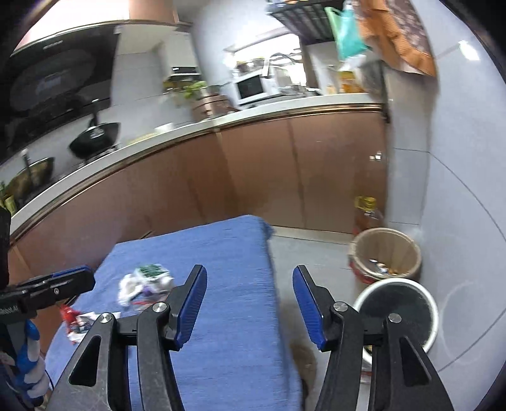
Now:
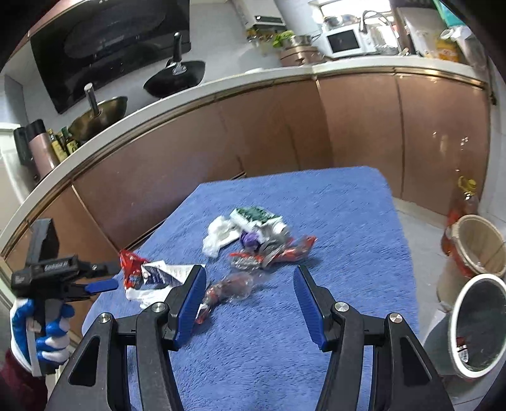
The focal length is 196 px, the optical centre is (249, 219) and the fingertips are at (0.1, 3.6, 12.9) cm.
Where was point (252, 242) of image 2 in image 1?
[147, 293]
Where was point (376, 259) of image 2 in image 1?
[237, 296]
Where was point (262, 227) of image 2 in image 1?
[153, 281]
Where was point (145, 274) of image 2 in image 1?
[81, 323]
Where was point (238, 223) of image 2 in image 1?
[140, 278]
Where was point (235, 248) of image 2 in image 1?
[140, 298]
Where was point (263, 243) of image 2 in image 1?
[155, 293]
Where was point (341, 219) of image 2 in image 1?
[216, 267]
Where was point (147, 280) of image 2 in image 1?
[84, 327]
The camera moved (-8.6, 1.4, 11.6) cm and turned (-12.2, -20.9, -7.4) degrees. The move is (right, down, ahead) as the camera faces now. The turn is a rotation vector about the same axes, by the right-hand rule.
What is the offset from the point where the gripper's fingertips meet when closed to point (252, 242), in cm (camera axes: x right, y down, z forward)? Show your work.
Same point in image 1: (147, 293)
Lens distortion: too large to triangulate
Depth by eye ≈ 30.9 cm
Right of the camera = (x − centre x) × depth / focal length = (252 − 249) × 30.9 / 196 = 0.5 cm
Down from the camera = (y − centre y) × depth / focal length = (242 − 219) × 30.9 / 196 = 3.6 cm
From the fingertips = (right, down, depth) − fingertips = (0.5, 3.6, 30.9) − (0.1, 3.6, 12.9) = (0.4, 0.0, 18.0) cm
Between the fingers? no
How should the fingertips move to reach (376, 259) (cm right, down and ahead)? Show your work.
Same point in image 1: (237, 296)
Lens distortion: too large to triangulate
Depth by eye ≈ 22.8 cm
Right of the camera ≈ 17.8 cm
Down from the camera ≈ 5.5 cm
From the fingertips = (right, down, depth) − fingertips = (17.8, 5.5, 22.8) − (0.1, 3.6, 12.9) = (17.7, 1.9, 9.9) cm
Between the fingers? no
